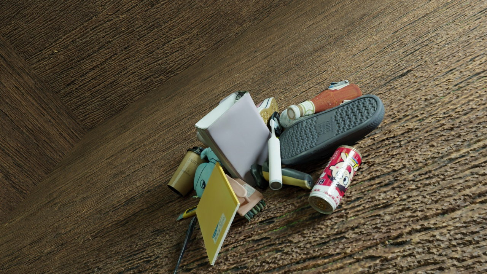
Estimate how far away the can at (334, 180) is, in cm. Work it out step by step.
Opposite edges: (354, 148), (316, 211)
Actual size parallel to the image plane ~ 13.7 cm
Size in the image = sqrt((354 - 316)**2 + (211 - 148)**2) = 74 px
Focal length ~ 350 px
Depth = focal length * actual size / size in the image = 350 * 13.7 / 74 = 64.8 cm
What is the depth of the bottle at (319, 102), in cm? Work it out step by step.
Opposite edges: (287, 114), (357, 85)
Actual size parallel to the image plane ~ 18.1 cm
Size in the image = sqrt((357 - 287)**2 + (114 - 85)**2) = 76 px
Depth = focal length * actual size / size in the image = 350 * 18.1 / 76 = 83.4 cm
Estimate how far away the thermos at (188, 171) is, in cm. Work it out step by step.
Opposite edges: (202, 147), (176, 193)
Actual size parallel to the image plane ~ 15.5 cm
Size in the image = sqrt((202 - 176)**2 + (193 - 147)**2) = 53 px
Depth = focal length * actual size / size in the image = 350 * 15.5 / 53 = 102.4 cm
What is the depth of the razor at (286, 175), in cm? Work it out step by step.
Opposite edges: (251, 175), (311, 175)
Actual size parallel to the image plane ~ 13.0 cm
Size in the image = 311 - 251 = 60 px
Depth = focal length * actual size / size in the image = 350 * 13.0 / 60 = 75.8 cm
